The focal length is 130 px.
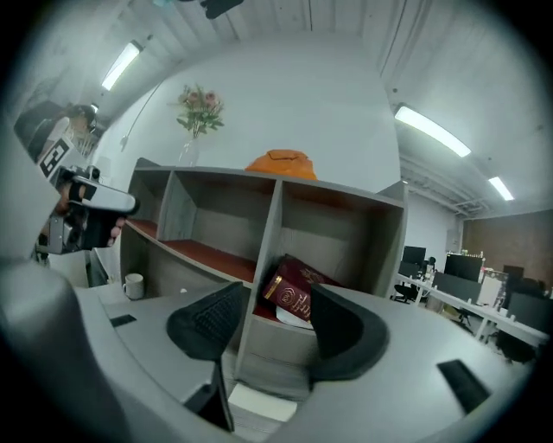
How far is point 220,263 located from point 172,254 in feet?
1.040

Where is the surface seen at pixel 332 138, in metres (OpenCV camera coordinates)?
(0.182, -0.268, 0.368)

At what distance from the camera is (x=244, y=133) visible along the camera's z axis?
1.393 ft

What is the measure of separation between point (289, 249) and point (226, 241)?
0.640ft

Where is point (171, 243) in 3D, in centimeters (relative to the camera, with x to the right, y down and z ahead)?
(-30.1, 6.8, 31.3)

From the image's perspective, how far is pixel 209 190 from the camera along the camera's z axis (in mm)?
420

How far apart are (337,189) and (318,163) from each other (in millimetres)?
189

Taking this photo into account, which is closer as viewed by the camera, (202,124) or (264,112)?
(202,124)

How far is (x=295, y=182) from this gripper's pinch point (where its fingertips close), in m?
0.182

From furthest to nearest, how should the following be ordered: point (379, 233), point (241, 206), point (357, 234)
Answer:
point (241, 206)
point (357, 234)
point (379, 233)

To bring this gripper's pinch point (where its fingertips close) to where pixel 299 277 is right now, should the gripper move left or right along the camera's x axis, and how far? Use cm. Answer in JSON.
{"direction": "right", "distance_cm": 5.0}

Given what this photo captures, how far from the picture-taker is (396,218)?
21.3 cm

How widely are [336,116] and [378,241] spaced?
43.8 centimetres

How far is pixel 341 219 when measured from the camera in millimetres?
339

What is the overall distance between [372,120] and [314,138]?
0.838 feet

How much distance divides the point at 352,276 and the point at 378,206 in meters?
0.205

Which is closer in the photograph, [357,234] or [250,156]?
[357,234]

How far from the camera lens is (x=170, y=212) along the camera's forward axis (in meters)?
0.320

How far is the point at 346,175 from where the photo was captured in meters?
0.352

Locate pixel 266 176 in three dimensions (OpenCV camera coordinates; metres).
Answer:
(-0.019, -0.085, 0.246)

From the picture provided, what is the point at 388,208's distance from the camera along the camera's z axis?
0.225m

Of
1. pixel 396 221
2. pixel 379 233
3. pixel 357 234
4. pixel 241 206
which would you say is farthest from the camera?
pixel 241 206

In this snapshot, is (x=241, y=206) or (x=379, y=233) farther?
(x=241, y=206)

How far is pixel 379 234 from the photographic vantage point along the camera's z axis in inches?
10.50

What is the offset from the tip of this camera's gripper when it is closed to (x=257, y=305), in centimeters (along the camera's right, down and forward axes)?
(-3.6, 13.8, 15.1)

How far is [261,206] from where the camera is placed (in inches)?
15.04

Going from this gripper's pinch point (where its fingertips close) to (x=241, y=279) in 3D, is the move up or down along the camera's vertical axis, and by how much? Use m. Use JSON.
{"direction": "down", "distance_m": 0.066}
